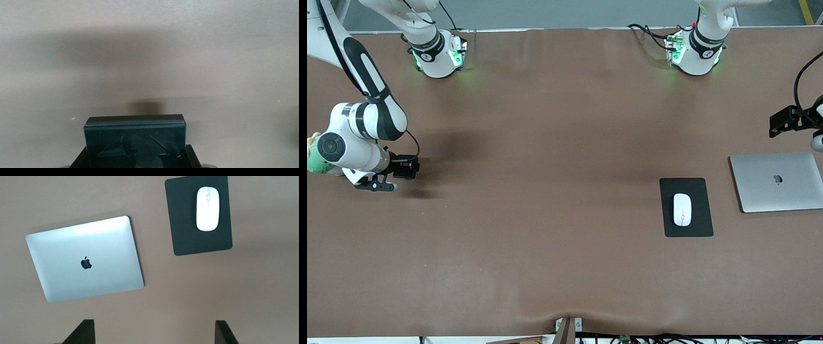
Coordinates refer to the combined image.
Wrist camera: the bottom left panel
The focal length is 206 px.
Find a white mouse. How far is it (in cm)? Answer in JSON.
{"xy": [208, 209], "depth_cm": 52.4}
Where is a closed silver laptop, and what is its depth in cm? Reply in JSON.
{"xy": [87, 259], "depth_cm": 58.3}
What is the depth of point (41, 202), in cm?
56.0
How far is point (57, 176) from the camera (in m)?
0.543
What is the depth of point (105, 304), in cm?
62.3
